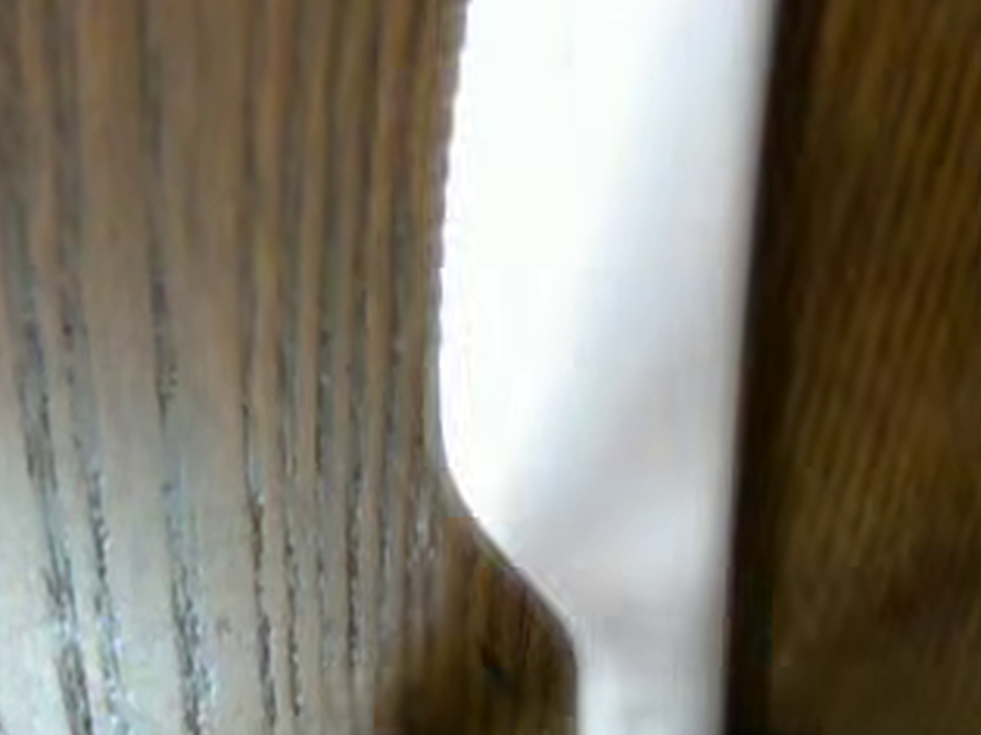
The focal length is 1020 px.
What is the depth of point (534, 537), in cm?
8.2
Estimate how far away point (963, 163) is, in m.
0.071
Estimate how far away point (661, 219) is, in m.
0.070
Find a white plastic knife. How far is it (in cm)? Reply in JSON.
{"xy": [605, 151], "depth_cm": 6.9}
